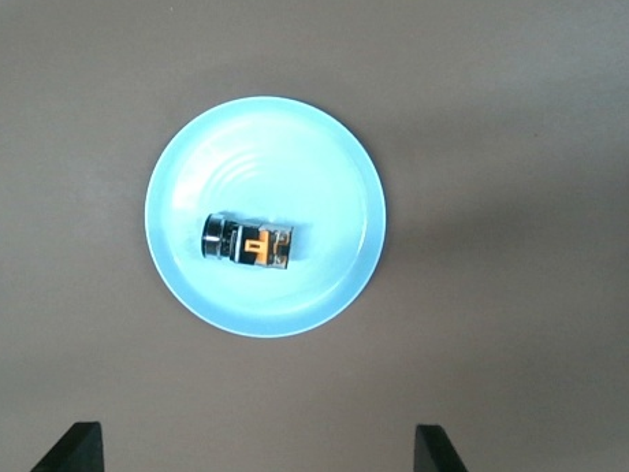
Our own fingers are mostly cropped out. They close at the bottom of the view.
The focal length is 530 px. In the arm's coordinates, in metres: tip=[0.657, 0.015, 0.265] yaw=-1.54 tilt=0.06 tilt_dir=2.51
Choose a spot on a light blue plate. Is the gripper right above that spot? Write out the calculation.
Light blue plate: pixel (270, 159)
Spot straight below the gripper: (291, 285)
Offset right in the picture: about -0.014 m
Offset up in the picture: about 0.100 m
Picture right, in the arm's axes = (cos(yaw), sin(yaw)) = (cos(-1.54), sin(-1.54)) = (0.031, -1.000)
Picture up, in the arm's axes = (-sin(yaw), cos(yaw)) = (1.000, 0.031)
Move = offset right * picture right + offset up * picture up = -0.014 * (0.031, -1.000) + 0.100 * (1.000, 0.031) = (0.100, 0.017) m
Goal = tip + move = (0.657, 0.015) + (0.100, 0.017) = (0.757, 0.032) m
Distance to move = sqrt(0.100^2 + 0.017^2) = 0.101 m
Lined up (within 0.02 m)? 0.101 >= 0.02, so no
